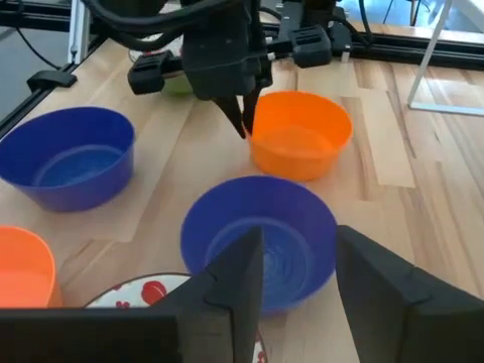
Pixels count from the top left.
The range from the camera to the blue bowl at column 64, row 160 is 347 millimeters.
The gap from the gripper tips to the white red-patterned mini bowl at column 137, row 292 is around 140 millimeters.
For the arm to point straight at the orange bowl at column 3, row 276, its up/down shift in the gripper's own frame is 99 millimeters down.
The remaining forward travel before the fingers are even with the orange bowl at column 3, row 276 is 114 millimeters.
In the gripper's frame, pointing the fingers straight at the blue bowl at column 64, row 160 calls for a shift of 232 millimeters to the left and 42 millimeters down.
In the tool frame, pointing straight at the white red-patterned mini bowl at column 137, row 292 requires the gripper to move down.
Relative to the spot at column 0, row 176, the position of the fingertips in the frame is lower.
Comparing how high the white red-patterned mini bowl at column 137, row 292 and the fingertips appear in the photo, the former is lower.
